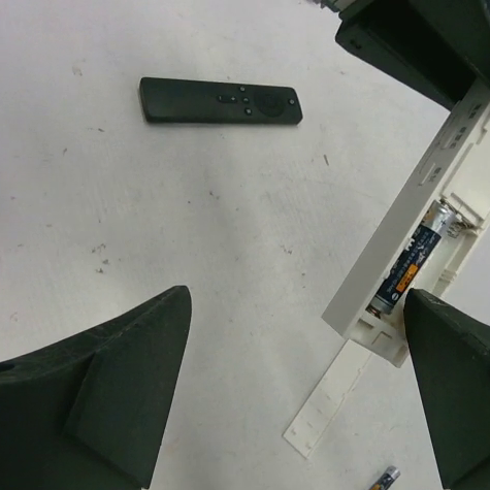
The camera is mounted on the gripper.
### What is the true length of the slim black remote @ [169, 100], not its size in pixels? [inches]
5.9 in

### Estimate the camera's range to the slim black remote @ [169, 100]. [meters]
0.341 m

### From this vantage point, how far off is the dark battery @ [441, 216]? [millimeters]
140 mm

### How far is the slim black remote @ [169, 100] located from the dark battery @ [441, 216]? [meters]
0.281 m

